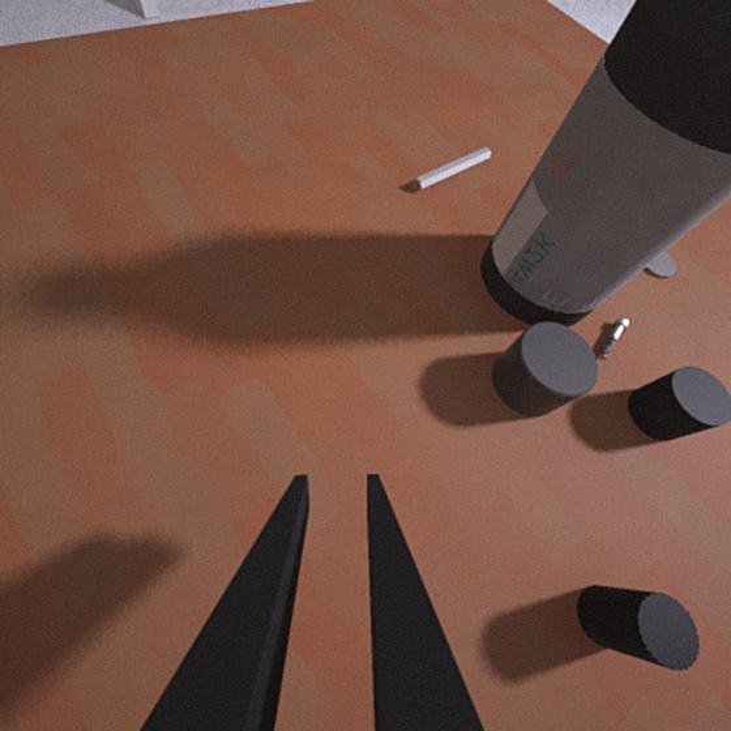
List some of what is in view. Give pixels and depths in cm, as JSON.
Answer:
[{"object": "cylinder", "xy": [544, 370], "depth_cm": 15.0}, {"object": "bolt", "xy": [612, 337], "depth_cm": 19.2}, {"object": "bottle", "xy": [622, 166], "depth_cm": 12.2}, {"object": "cap", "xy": [640, 625], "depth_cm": 11.3}, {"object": "coin", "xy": [662, 266], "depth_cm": 22.5}]

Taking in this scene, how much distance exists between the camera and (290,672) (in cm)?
11.9

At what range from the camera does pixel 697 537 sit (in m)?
0.158

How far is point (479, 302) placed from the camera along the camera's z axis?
19.6 centimetres

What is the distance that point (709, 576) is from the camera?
0.496ft

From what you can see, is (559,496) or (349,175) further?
(349,175)

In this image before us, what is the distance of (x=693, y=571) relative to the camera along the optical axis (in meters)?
0.151

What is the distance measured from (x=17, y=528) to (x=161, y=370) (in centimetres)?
6.8

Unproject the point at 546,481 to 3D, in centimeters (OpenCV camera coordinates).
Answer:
(7.6, 4.9, 15.9)

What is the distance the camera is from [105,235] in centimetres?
18.1

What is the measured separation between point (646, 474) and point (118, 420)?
0.727 ft

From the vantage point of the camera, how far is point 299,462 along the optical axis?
148mm

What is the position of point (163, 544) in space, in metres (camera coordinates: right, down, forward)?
(-0.069, 0.061, 0.129)

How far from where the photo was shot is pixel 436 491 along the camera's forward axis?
15.0 centimetres

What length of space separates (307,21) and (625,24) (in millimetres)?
271

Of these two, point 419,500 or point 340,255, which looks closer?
point 419,500

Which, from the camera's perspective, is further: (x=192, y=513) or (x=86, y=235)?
(x=86, y=235)

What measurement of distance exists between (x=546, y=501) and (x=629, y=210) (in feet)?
0.372
